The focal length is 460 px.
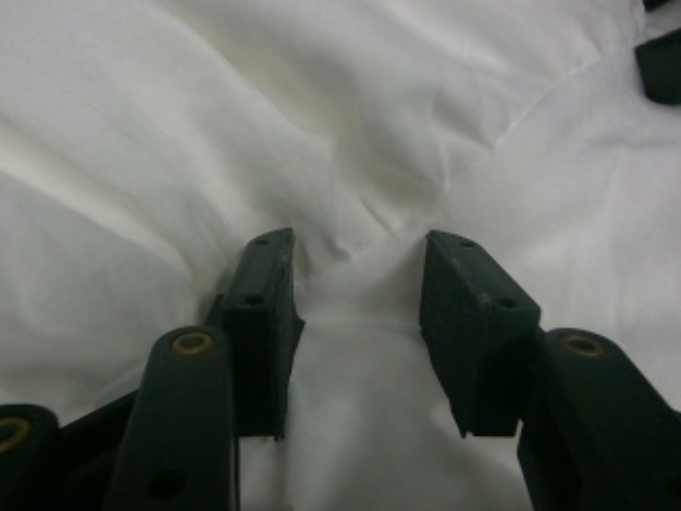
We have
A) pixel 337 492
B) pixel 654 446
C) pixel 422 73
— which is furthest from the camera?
pixel 422 73

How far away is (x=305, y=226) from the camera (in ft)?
0.413

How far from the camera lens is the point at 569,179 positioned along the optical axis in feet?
0.473

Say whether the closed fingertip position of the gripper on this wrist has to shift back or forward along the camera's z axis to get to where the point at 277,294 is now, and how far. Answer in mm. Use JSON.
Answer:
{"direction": "back", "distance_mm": 29}

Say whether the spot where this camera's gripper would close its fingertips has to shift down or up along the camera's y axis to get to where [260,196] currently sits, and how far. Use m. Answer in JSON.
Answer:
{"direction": "up", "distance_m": 0.024}

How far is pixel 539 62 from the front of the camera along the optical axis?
166 millimetres

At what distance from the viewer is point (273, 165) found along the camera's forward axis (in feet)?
0.423

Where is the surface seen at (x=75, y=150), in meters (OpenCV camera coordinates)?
(-0.072, -0.029, 0.121)

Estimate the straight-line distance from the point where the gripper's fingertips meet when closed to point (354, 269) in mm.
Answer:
9

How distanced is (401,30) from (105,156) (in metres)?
0.103

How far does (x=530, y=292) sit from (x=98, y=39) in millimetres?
145

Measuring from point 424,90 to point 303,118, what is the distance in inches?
1.52

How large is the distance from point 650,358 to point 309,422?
91 millimetres

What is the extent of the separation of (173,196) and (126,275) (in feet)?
0.082

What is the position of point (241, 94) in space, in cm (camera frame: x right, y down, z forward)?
(-2.9, -4.8, 13.5)

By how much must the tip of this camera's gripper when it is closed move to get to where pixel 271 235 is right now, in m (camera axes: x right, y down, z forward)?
(-0.021, -0.013, 0.002)

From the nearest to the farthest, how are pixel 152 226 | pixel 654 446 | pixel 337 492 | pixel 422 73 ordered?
pixel 654 446, pixel 337 492, pixel 152 226, pixel 422 73

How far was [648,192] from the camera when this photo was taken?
0.488 ft

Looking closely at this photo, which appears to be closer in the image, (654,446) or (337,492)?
(654,446)

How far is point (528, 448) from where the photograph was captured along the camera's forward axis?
0.075 metres

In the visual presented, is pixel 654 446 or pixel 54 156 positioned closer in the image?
pixel 654 446

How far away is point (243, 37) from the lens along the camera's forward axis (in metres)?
0.142

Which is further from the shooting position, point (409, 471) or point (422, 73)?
point (422, 73)

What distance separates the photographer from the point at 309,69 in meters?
0.143

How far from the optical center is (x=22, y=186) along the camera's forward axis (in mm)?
114

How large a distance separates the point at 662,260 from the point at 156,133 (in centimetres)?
14.9

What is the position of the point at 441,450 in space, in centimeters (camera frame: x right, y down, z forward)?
(2.1, 4.1, 9.8)
